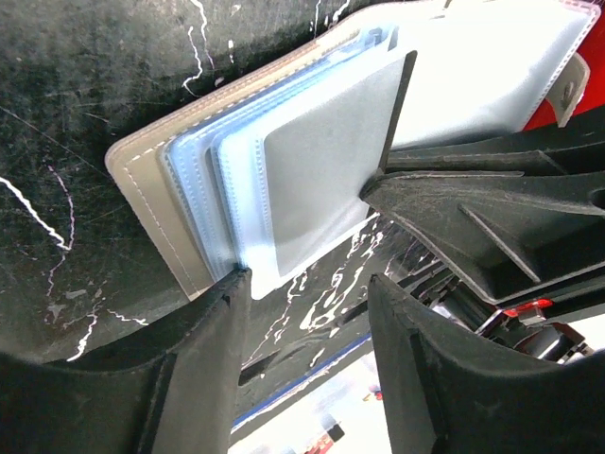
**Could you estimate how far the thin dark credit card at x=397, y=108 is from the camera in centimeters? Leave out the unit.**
14.0

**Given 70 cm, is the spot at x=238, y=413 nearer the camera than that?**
yes

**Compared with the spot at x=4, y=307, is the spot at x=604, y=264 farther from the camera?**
yes

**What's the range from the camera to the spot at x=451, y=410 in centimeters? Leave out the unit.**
6.1

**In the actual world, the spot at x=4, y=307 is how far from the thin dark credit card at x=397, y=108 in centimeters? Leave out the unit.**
12.9

